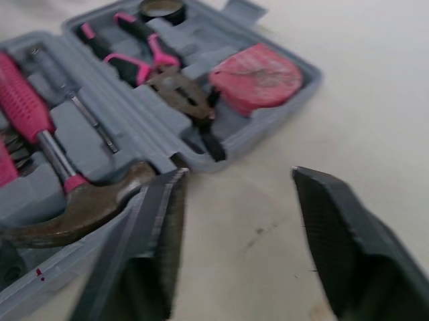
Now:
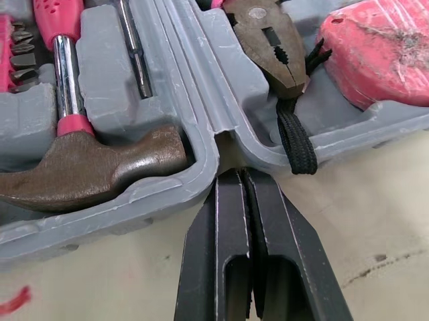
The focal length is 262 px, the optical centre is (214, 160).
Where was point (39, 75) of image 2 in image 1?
[33, 161]
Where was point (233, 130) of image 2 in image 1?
[179, 152]
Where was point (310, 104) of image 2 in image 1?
[220, 124]
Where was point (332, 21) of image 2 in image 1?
[215, 74]
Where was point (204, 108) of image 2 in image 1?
[157, 145]
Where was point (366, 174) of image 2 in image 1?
[265, 152]
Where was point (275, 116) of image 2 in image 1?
[200, 137]
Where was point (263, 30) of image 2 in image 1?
[176, 90]
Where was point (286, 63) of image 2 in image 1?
[197, 105]
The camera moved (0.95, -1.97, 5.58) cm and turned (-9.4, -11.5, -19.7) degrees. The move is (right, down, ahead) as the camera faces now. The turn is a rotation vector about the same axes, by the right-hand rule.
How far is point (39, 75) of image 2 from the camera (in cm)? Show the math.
In image 1: (33, 161)
Lens distortion: small
Corrected for the turn = (33, 161) rotated by (9.4, 11.5, 19.7) degrees = (113, 72)
Parallax in x = 113 - 39 = 74 px
Pixels from centre = 113 - 214 = -101 px
Depth = (focal length * move right - pixels from centre * move ahead) / parallax = (262 * 0.95 - (-101) * 5.58) / 74 = (248.9 - (-563.58)) / 74 = 812.48 / 74 = 11.0 cm
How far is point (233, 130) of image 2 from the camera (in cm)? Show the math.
In image 1: (179, 152)
Lens distortion: small
Corrected for the turn = (179, 152) rotated by (9.4, 11.5, 19.7) degrees = (243, 107)
Parallax in y = 107 - 130 = -23 px
Pixels from centre = 107 - 160 = -53 px
Depth = (focal length * move down - pixels from centre * move ahead) / parallax = (262 * (-1.97) - (-53) * 5.58) / (-23) = (-516.14 - (-295.74)) / (-23) = -220.4 / (-23) = 9.6 cm
